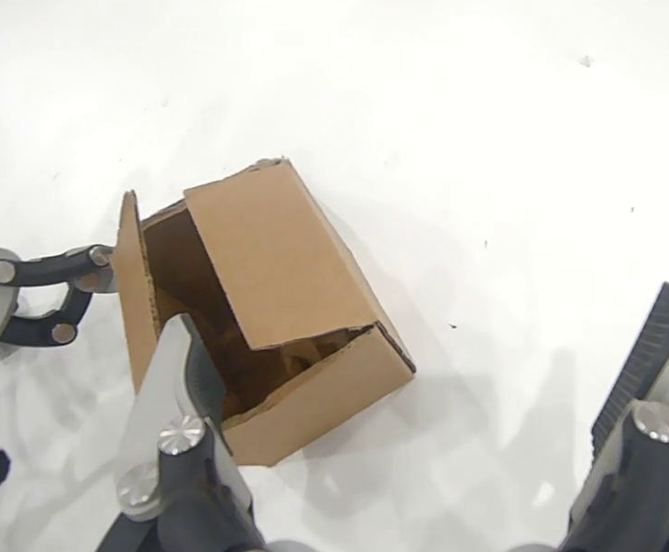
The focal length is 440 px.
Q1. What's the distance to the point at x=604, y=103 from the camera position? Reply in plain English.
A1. The depth is 23.1 cm.

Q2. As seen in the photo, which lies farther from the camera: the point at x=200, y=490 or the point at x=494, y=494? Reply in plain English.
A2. The point at x=494, y=494 lies farther out.

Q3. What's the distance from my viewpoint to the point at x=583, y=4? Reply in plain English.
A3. 26.6 cm or so.

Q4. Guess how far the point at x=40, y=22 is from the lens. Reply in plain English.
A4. I'd say 40.7 cm.

